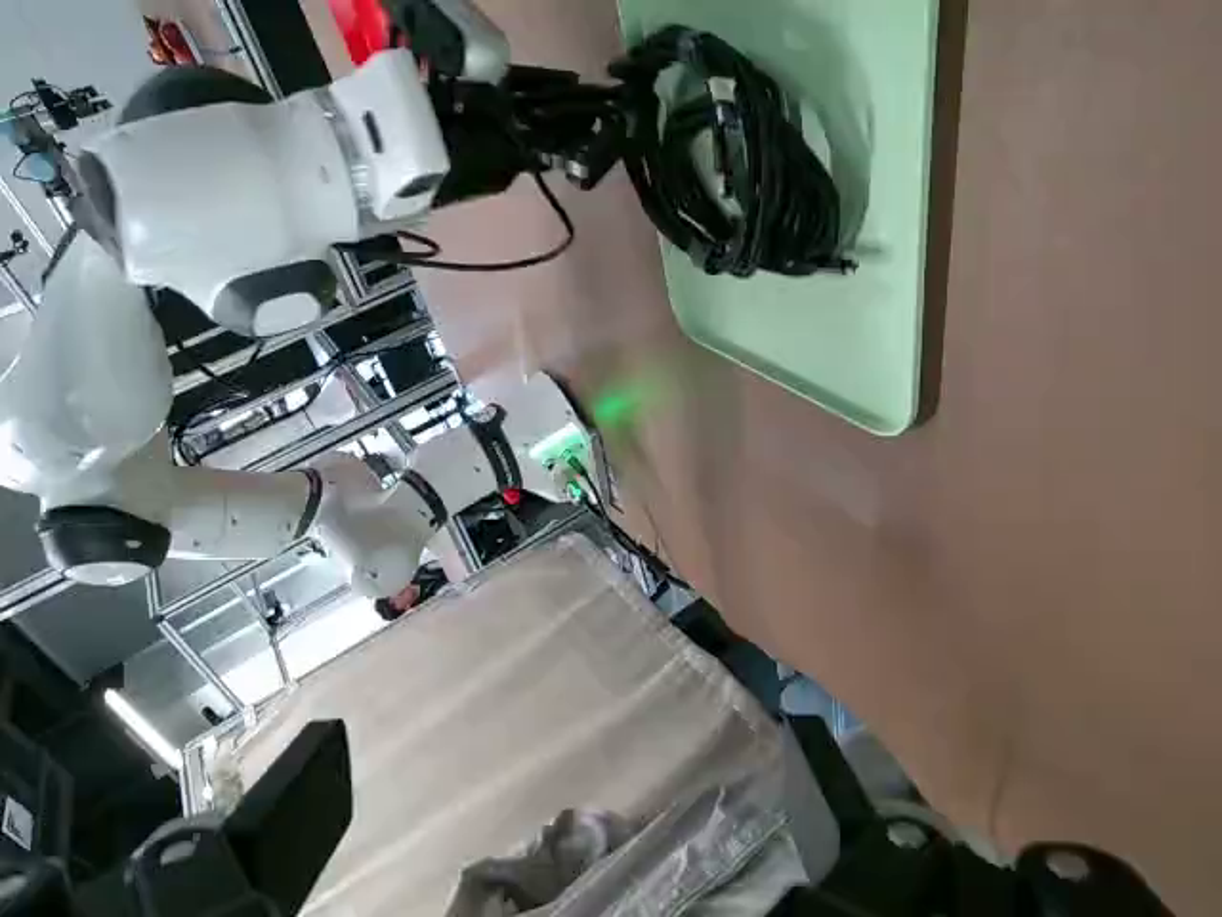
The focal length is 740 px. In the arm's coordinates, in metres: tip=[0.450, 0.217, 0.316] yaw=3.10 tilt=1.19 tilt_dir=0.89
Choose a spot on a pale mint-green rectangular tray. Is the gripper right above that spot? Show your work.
Pale mint-green rectangular tray: pixel (833, 339)
Spot straight below the gripper: right of the image
Offset right in the image ≈ -0.179 m
Offset up in the image ≈ -0.218 m
Image right, in the arm's axes = (cos(yaw), sin(yaw)) = (cos(3.10), sin(3.10)) = (-0.999, 0.042)
Image up, in the arm's axes = (-sin(yaw), cos(yaw)) = (-0.042, -0.999)
Move = offset right · image right + offset up · image up = -0.179 · (-0.999, 0.042) + (-0.218) · (-0.042, -0.999) = (0.188, 0.210) m
New position = tip + move = (0.450, 0.217) + (0.188, 0.210) = (0.638, 0.427) m
Distance to move = √(0.188² + 0.210²) = 0.282 m
Lined up (within 0.02 m)? 0.282 ≥ 0.02, so no
